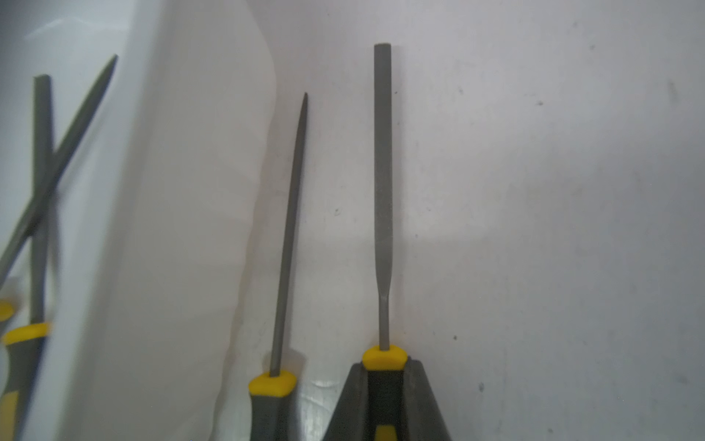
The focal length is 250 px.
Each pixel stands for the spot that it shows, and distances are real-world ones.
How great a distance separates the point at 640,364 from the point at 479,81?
0.412ft

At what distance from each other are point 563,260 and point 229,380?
148 mm

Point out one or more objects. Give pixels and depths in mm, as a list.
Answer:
- tapered file (292, 229): 110 mm
- flat file (382, 171): 108 mm

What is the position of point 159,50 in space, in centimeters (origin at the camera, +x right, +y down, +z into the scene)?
(-4.9, -3.9, 5.8)

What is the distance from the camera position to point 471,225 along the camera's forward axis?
10.5 cm

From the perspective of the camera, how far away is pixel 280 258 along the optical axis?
0.109m

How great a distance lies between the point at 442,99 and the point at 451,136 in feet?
0.057

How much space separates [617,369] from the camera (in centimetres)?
9.5

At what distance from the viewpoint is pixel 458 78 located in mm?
114

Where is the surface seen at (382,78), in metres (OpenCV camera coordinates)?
(0.007, -0.064, 0.113)

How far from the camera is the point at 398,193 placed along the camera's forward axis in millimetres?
109

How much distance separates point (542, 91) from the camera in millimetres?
110

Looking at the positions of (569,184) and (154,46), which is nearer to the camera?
(154,46)

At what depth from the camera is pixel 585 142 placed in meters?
0.106

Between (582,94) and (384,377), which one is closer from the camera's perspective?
(384,377)

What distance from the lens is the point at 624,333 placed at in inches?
3.78
